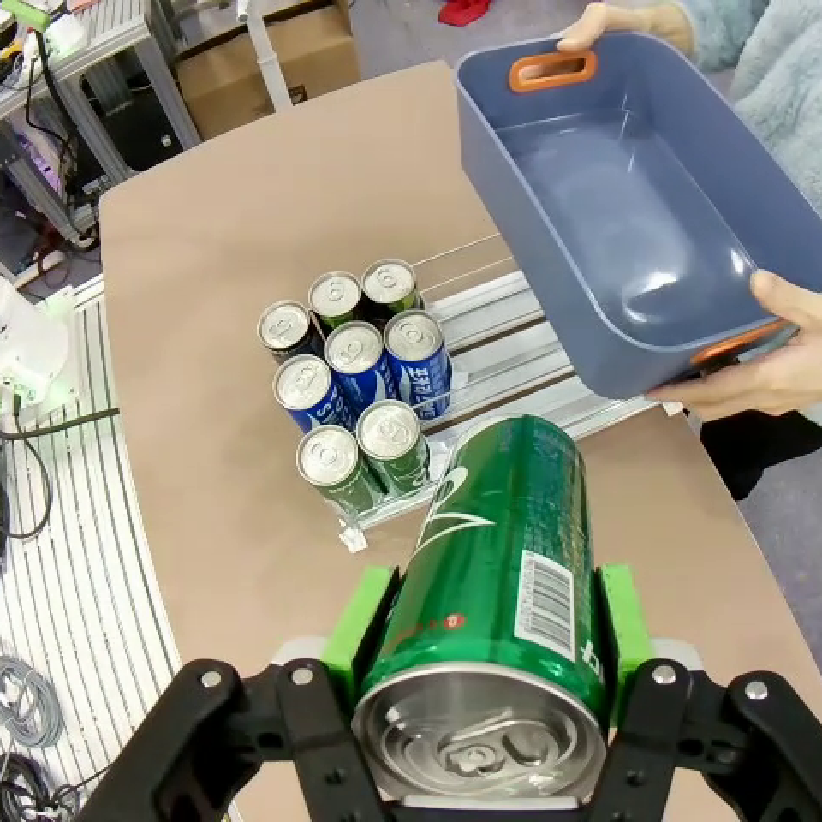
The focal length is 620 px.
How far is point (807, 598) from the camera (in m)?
1.415
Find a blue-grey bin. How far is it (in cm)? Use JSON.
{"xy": [634, 197], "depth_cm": 49.9}
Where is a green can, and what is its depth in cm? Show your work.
Location: (331, 461)
Endpoints: (319, 492), (359, 452)
Apparent size = sqrt((359 - 319)^2 + (492 - 452)^2) = 57 px
Actual size ≈ 4.7 cm
Depth = focal length * actual size / apparent size = 620 * 4.7 / 57 = 51.1 cm
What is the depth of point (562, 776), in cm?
9.8
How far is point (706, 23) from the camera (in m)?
0.497
